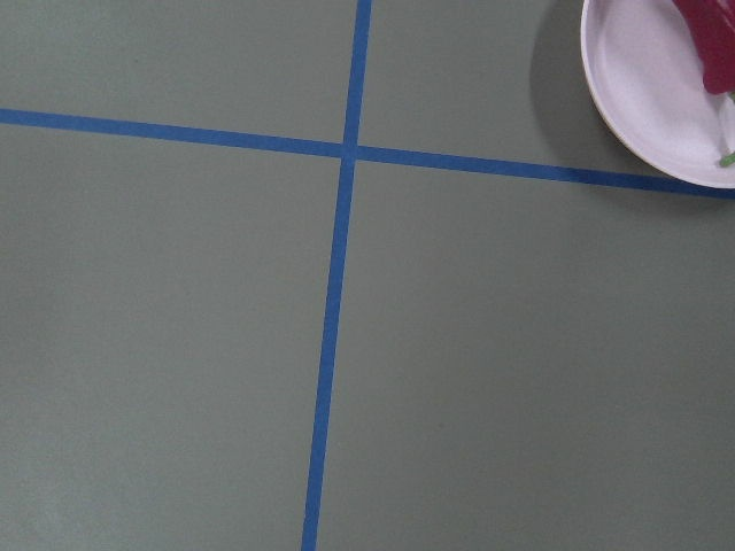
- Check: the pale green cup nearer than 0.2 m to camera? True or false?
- I can't tell, because I don't see any pale green cup.
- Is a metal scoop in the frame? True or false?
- False
